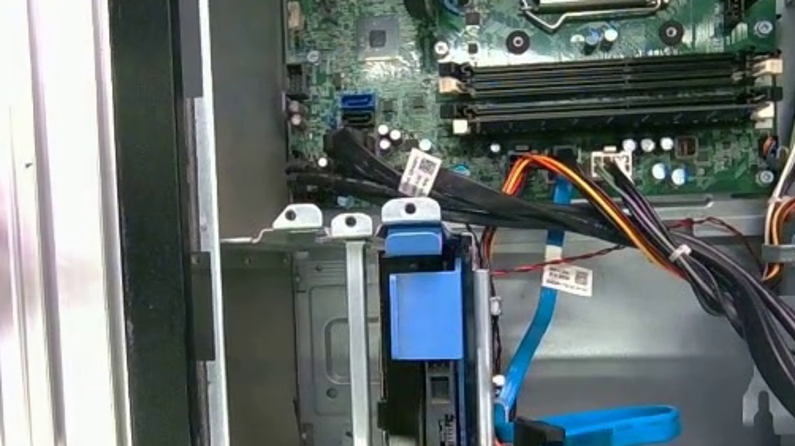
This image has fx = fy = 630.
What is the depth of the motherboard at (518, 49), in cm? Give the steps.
True size: about 24.5 cm
Endpoints: (287, 49), (776, 49)
Size in the image = 776 - 287 = 489 px
Distance from the camera = focal length * true size / size in the image = 630 * 24.5 / 489 = 31.6 cm
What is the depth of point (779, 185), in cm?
29.7
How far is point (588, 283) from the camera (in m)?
0.284
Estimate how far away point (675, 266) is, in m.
0.261
